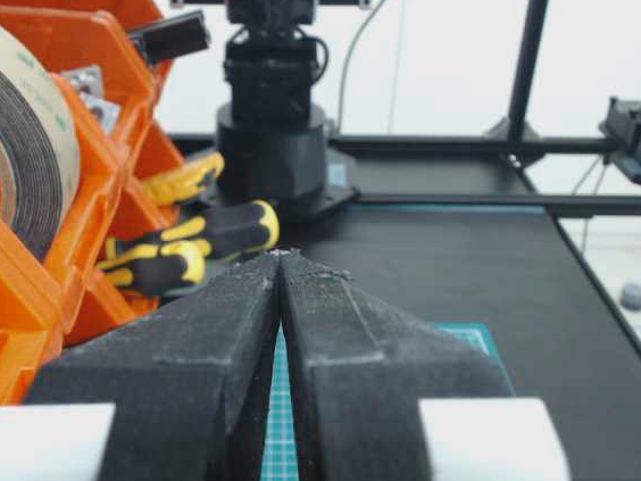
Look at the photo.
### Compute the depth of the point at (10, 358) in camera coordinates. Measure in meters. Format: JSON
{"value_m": 0.195}

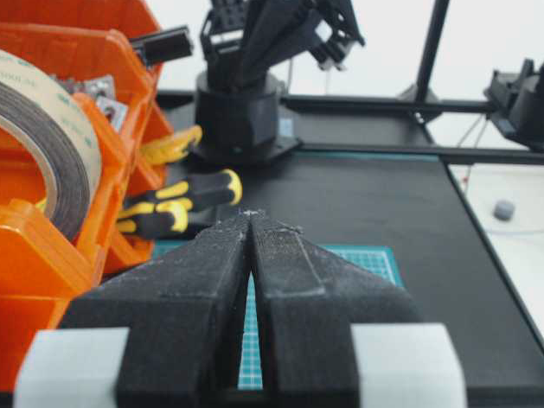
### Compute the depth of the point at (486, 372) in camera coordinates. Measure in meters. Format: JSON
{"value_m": 0.528}

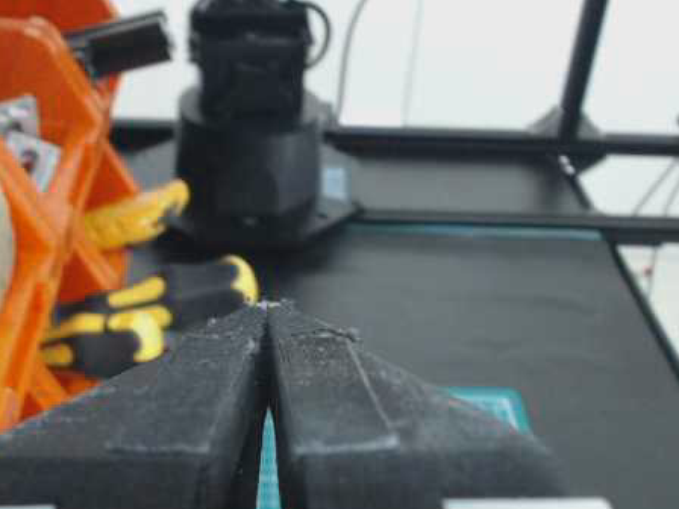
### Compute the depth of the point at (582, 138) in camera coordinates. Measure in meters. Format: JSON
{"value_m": 0.992}

